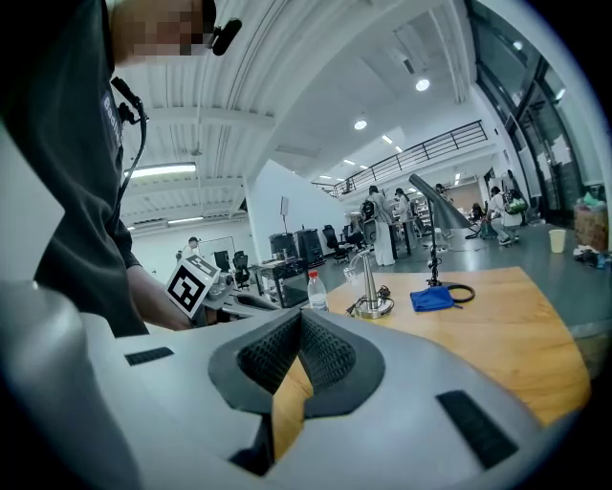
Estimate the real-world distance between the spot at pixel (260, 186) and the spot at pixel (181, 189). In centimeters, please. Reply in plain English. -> Measured in 3D, the distance from the spot at pixel (260, 186) to the spot at pixel (181, 189) is 184.0 centimeters.
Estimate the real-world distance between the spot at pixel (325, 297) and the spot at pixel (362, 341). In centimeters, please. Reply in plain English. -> Measured in 3D, the distance from the spot at pixel (325, 297) to the spot at pixel (362, 341) is 45.7 centimeters.
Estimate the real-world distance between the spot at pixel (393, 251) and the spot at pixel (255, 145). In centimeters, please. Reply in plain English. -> Measured in 3D, the distance from the spot at pixel (393, 251) to the spot at pixel (255, 145) is 322.1 centimeters.
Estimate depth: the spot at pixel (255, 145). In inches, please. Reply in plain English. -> The spot at pixel (255, 145) lies at roughly 87.4 inches from the camera.
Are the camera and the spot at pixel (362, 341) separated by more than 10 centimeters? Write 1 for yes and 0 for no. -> 0
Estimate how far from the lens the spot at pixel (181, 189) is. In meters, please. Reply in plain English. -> The z-distance from the camera to the spot at pixel (181, 189) is 2.497 meters.
